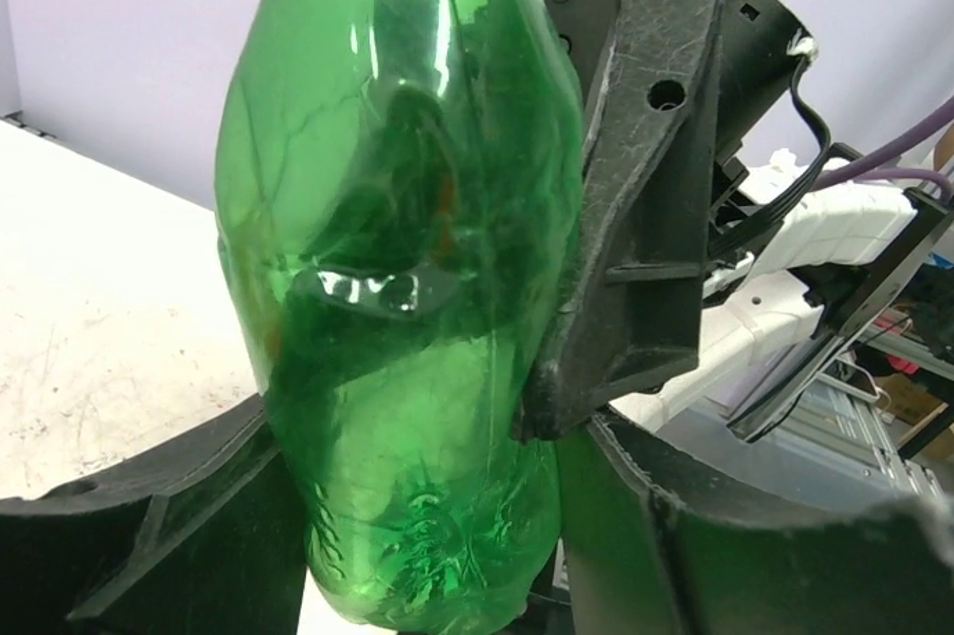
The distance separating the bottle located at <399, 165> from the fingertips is 8.0 centimetres.
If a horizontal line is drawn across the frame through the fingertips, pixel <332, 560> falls below it.
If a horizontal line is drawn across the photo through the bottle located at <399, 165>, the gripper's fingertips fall below it.
